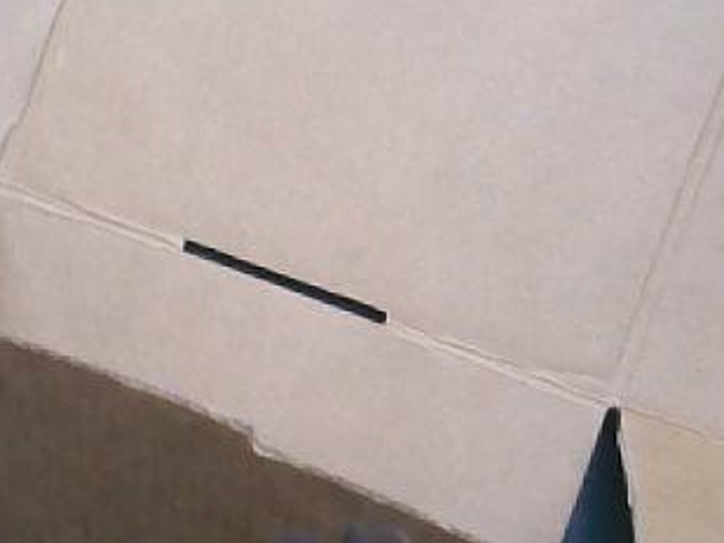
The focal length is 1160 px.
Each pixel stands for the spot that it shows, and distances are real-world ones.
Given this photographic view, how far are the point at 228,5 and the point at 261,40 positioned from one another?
0.048 feet

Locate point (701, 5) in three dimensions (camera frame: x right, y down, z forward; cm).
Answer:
(9.5, -7.5, 33.4)

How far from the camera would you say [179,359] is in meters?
0.32

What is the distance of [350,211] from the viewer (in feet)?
1.06

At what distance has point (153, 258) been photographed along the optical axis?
1.059 feet

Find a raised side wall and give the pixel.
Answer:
(99, 492)

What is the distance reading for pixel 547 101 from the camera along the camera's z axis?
329 millimetres

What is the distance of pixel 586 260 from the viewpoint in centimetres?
31.9

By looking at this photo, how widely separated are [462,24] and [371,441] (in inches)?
4.81

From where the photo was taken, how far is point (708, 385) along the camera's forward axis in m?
0.31

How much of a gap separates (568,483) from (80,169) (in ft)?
0.53

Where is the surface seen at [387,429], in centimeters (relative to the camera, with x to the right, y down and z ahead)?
(0.7, 4.3, 31.0)

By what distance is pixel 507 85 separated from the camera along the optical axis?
0.33 m

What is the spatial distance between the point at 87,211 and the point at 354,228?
76 millimetres

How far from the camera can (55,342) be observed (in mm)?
317
